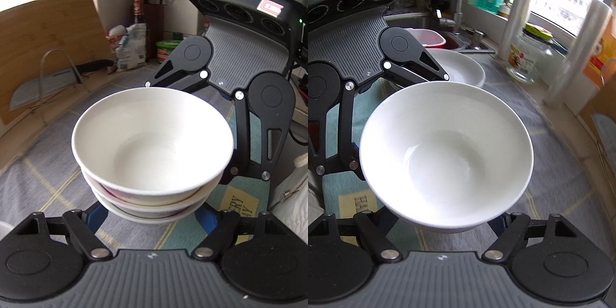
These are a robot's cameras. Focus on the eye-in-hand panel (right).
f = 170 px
So is the pink basin near x=429, y=39 further from the camera than 1.1 m, would you say? (Y/N)
N
If you stretched a string from the spot at x=312, y=105 straight to the top bowl near x=446, y=154, how long would it be?
About 0.116 m apart.
Determine the distance from the spot at x=519, y=234 to the pink basin near x=429, y=39.
They're about 0.655 m apart.
Can you tell if the top bowl near x=446, y=154 is more than 0.2 m away from the camera? (Y/N)
N
Now determine: the spot at x=514, y=65 or the spot at x=341, y=178, which is farther from the camera?
The spot at x=514, y=65, it's more distant.
distance from camera to the spot at x=362, y=102?
Its depth is about 0.277 m.
I need to know which is nearer the camera, the spot at x=369, y=235 or the spot at x=332, y=152.
The closer one is the spot at x=369, y=235.
How far is it from the spot at x=341, y=178 over to the spot at x=369, y=235?
Best guess: 0.185 m.
